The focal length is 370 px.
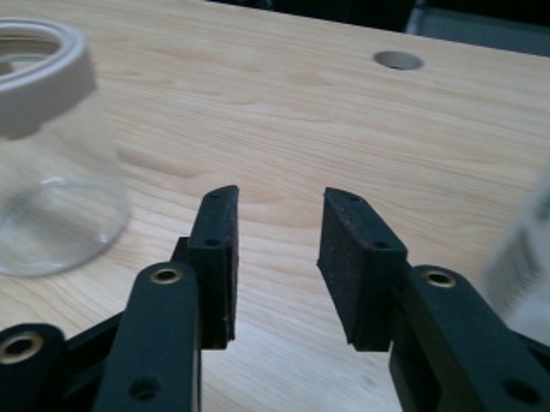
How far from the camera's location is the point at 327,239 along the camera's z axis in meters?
0.103

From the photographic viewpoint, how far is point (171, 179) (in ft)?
0.746

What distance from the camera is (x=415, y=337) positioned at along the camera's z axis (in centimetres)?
6.9

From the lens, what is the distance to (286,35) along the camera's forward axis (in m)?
0.422

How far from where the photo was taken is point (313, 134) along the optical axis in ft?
0.895

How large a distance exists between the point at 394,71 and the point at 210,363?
0.318 metres

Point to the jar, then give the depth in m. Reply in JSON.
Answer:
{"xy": [7, 146], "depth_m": 0.125}

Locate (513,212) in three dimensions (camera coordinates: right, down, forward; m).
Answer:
(0.137, 0.003, 0.224)

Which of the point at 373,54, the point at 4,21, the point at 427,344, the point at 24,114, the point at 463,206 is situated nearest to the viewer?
the point at 427,344

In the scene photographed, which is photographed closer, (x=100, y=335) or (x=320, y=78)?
(x=100, y=335)

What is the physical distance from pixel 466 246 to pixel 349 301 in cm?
14.4

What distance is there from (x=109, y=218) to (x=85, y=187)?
0.99 inches

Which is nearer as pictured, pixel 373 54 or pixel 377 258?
pixel 377 258

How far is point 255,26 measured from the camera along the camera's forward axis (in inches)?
17.21

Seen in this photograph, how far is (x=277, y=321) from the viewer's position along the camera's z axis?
0.162 metres

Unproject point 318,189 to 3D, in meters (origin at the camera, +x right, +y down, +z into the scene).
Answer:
(0.026, -0.010, 0.229)

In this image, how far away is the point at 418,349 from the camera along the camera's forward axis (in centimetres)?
6.8

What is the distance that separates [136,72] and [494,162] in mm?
299
